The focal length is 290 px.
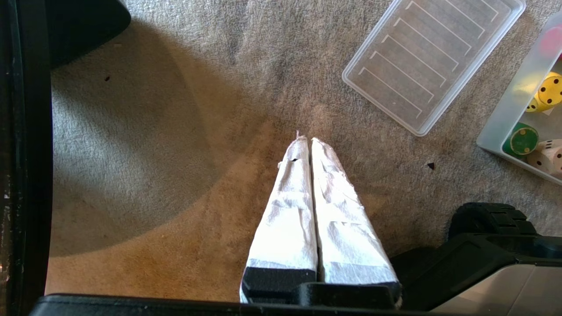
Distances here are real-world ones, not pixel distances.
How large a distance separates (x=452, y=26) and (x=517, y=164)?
0.922ft

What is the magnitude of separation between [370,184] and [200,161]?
32.9 cm

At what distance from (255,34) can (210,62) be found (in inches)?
3.74

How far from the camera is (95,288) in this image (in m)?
0.608

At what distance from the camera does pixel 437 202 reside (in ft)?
1.792

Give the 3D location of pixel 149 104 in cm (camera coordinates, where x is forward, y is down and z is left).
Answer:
(53.4, -10.9, 24.7)

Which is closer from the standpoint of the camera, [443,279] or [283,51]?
[443,279]

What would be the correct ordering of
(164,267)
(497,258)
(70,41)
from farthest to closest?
(164,267)
(70,41)
(497,258)

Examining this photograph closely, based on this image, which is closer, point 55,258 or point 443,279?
point 443,279

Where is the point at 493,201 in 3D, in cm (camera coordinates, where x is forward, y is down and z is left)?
(54.1, 7.5, -40.7)

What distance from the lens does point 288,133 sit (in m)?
0.533

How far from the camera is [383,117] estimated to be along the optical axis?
0.522 metres

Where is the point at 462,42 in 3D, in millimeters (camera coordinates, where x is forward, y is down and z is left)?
(493, -210, -318)

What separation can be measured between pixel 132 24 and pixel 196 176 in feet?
0.970

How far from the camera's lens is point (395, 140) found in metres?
0.529

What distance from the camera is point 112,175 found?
0.564 m

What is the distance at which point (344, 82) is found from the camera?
1.687 feet

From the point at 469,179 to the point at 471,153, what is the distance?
0.162 feet

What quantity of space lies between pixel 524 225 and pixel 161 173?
61.7cm

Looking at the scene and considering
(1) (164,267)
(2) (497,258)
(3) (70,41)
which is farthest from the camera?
(1) (164,267)

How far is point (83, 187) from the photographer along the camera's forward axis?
22.55 inches

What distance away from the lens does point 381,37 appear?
497 millimetres
